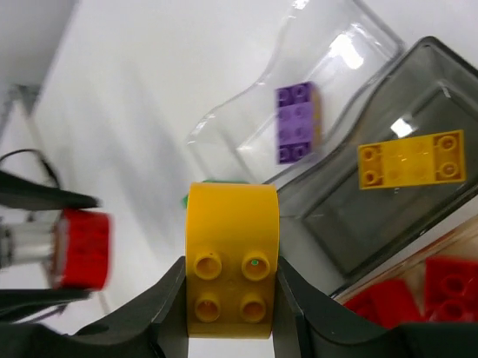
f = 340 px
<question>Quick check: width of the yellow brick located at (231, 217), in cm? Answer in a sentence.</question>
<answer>The real width of the yellow brick located at (231, 217) is roughly 3.1 cm.</answer>
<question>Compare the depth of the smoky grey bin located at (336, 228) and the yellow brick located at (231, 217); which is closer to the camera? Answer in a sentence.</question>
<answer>Between the smoky grey bin located at (336, 228) and the yellow brick located at (231, 217), the one closer to the camera is the yellow brick.</answer>
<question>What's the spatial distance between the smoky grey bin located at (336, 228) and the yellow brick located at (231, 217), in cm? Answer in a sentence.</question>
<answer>The straight-line distance between the smoky grey bin located at (336, 228) and the yellow brick located at (231, 217) is 18.5 cm.</answer>
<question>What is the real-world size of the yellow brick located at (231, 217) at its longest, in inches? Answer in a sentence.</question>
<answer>The longest measurement of the yellow brick located at (231, 217) is around 2.2 in.</answer>
